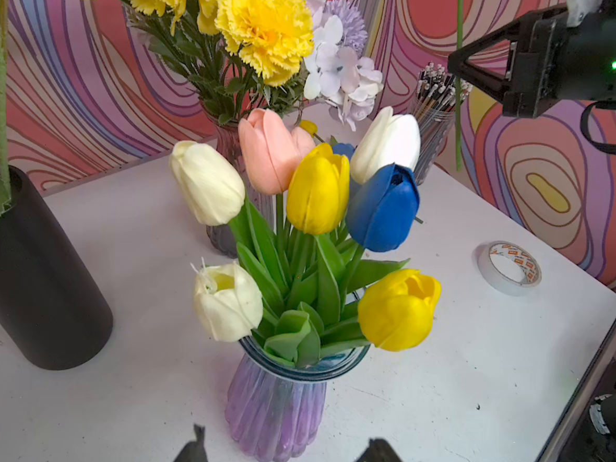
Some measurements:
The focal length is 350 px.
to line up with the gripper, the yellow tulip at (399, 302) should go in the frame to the left.
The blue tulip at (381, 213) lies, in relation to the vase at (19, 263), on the right side of it in the image.
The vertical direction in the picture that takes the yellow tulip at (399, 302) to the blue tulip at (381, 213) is up.
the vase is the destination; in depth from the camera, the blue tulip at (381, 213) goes farther
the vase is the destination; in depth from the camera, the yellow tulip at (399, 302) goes farther
